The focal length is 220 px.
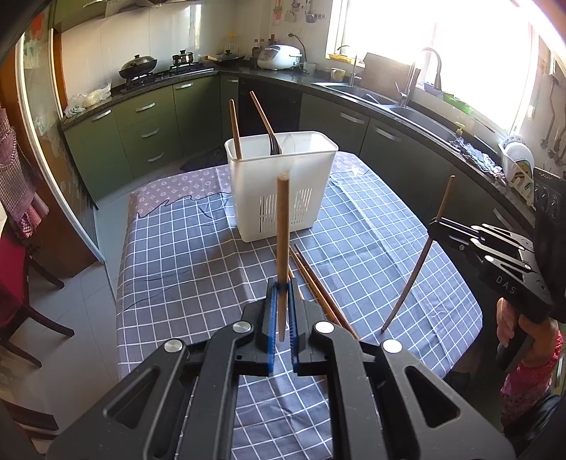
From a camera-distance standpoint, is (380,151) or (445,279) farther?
(380,151)

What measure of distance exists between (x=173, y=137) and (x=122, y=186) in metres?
0.583

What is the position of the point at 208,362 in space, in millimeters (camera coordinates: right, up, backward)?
(-24, -42, -59)

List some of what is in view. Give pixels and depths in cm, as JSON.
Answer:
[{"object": "checked cloth", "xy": [177, 248], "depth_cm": 33.9}, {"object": "holder", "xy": [253, 189], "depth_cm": 27.3}]

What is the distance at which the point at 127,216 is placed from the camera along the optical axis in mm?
1311

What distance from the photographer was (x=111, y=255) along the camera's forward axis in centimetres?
109.2

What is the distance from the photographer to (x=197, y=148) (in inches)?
68.17

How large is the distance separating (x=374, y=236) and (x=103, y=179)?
71.78 inches

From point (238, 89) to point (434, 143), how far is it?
131.5 centimetres

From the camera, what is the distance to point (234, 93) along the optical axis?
1.364 metres

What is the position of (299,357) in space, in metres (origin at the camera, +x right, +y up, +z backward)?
(0.006, -0.045, -0.069)

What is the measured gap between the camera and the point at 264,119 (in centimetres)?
26.3

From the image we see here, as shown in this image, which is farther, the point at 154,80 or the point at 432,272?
the point at 154,80

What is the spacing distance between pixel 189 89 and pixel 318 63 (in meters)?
1.013

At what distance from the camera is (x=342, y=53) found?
1.167 m

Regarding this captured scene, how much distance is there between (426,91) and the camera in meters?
0.882

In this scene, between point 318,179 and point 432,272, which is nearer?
point 318,179

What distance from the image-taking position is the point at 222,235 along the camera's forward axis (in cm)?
36.4
